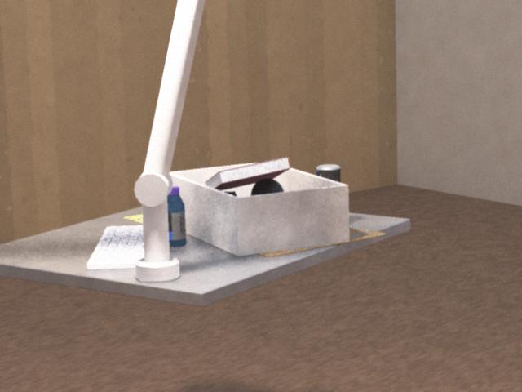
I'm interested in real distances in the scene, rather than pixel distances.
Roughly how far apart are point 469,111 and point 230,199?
438.9 cm

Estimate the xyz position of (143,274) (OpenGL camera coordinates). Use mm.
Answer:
(-225, -151, -2961)

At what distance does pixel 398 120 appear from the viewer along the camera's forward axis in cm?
780.4

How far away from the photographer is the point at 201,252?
3208 millimetres

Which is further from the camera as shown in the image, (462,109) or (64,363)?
(462,109)

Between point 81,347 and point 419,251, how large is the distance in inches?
70.44

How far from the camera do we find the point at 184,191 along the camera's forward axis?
337.3 centimetres

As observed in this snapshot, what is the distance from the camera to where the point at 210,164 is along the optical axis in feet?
23.387

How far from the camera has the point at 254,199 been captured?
3148mm

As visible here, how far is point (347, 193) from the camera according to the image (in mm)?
3243

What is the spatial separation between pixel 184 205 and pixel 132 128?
11.804 ft

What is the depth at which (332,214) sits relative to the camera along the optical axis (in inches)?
127.36

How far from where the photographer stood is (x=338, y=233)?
324.9cm

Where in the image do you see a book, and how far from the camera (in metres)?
(248, 174), 3.262 metres

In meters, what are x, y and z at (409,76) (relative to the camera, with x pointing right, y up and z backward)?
(0.739, 0.597, -7.698)

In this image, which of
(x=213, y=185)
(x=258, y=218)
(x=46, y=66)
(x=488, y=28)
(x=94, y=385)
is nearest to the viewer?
(x=258, y=218)

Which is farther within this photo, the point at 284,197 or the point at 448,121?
the point at 448,121

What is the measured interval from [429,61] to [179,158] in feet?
4.611
